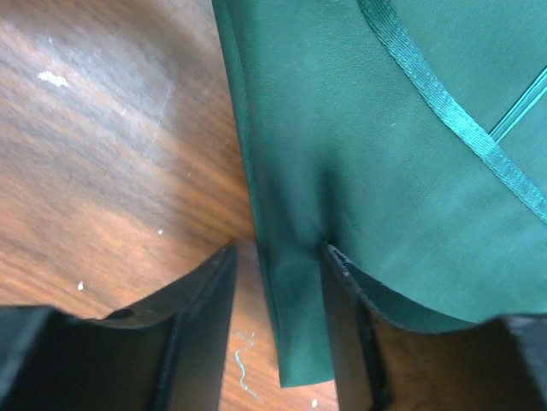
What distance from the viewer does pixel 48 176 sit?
0.13 m

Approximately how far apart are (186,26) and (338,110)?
0.06 meters

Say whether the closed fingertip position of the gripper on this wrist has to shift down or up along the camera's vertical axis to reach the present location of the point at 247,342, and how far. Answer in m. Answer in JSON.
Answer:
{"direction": "down", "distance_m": 0.052}

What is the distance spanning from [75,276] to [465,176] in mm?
179

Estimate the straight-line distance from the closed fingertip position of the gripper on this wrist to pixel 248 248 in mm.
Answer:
14

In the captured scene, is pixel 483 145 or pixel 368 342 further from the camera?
pixel 483 145

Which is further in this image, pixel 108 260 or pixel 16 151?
pixel 108 260

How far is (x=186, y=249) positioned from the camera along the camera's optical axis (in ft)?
0.49

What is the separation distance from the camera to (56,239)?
0.14 metres

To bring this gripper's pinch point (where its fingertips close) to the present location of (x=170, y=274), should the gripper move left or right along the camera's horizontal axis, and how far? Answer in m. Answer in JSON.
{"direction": "left", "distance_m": 0.049}

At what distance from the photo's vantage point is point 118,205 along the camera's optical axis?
0.14 m

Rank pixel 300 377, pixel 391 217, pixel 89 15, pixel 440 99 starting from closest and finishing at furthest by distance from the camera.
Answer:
pixel 89 15 < pixel 440 99 < pixel 391 217 < pixel 300 377

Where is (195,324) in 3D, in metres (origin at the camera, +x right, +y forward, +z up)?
(-0.021, 0.082, -0.027)

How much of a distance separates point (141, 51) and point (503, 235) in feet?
0.59

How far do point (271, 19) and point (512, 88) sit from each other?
0.325 feet

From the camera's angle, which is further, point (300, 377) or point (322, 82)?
point (300, 377)

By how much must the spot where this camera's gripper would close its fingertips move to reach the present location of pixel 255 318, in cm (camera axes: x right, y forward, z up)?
(-1.2, 2.2, -3.7)

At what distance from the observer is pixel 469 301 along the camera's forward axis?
18.3cm

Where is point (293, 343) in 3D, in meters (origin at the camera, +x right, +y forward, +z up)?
(0.007, 0.178, -0.070)

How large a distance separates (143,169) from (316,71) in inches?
2.99

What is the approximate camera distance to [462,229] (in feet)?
0.53

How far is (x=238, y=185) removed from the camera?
5.47 inches

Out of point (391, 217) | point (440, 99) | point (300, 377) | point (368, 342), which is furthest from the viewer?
point (300, 377)

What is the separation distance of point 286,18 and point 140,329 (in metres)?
0.11

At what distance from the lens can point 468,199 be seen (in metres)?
0.15

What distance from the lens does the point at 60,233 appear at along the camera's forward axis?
139 mm

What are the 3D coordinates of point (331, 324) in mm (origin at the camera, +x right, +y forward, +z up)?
(18, 122, -41)
